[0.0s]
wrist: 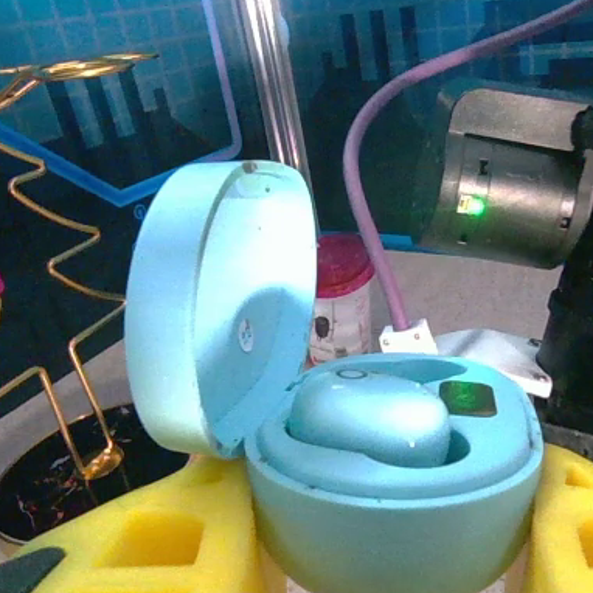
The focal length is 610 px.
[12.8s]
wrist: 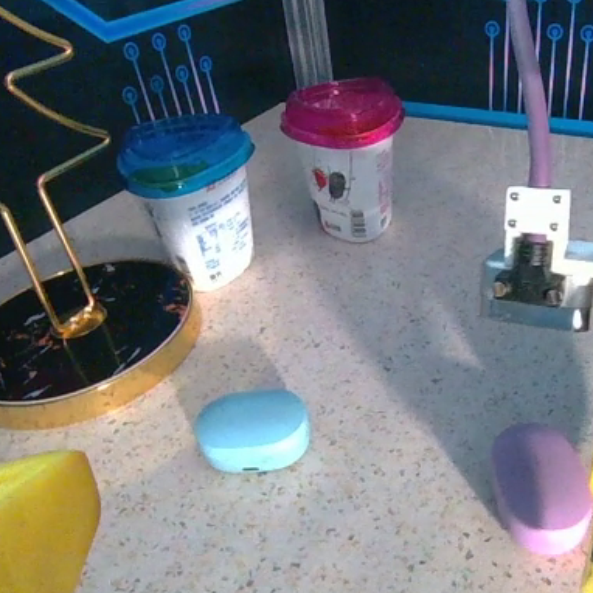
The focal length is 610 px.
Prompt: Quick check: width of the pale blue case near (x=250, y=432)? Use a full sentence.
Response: The width across the pale blue case near (x=250, y=432) works out to 4.1 centimeters.

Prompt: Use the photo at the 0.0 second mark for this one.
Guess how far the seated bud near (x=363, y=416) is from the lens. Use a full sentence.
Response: The camera sees the seated bud near (x=363, y=416) at a depth of 7.8 centimeters.

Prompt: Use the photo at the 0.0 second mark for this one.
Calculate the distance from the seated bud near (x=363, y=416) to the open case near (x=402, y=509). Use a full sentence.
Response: The segment joining the seated bud near (x=363, y=416) and the open case near (x=402, y=509) has a length of 1.4 centimeters.

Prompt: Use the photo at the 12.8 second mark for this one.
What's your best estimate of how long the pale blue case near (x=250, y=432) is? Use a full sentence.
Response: The longest side of the pale blue case near (x=250, y=432) is approximately 5.8 centimeters.

